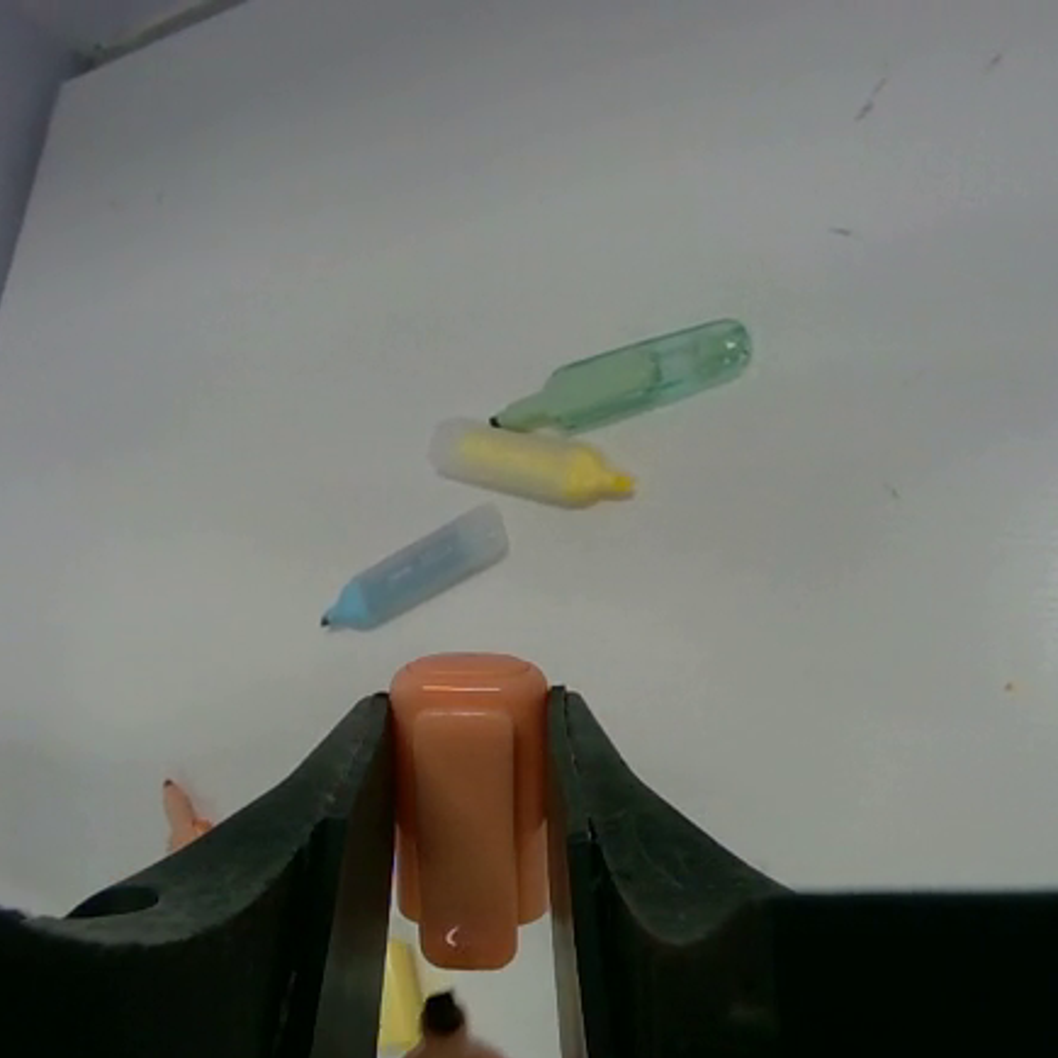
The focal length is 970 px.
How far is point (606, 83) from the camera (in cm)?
44.0
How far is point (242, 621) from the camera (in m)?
0.493
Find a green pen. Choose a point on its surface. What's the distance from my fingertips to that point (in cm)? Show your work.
Where the fingertips would meet: at (474, 715), depth ≈ 14.9 cm
Green pen: at (597, 390), depth ≈ 39.3 cm
Ahead = object depth − fingertip depth = 39.3 − 14.9 = 24.4 cm
Right of the fingertips ≈ 4.1 cm
Down from the fingertips ≈ -10.1 cm
Total distance = √(ahead² + right² + down²) = √(24.4² + 4.1² + (-10.1)²) = 26.7 cm
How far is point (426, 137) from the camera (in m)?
0.500
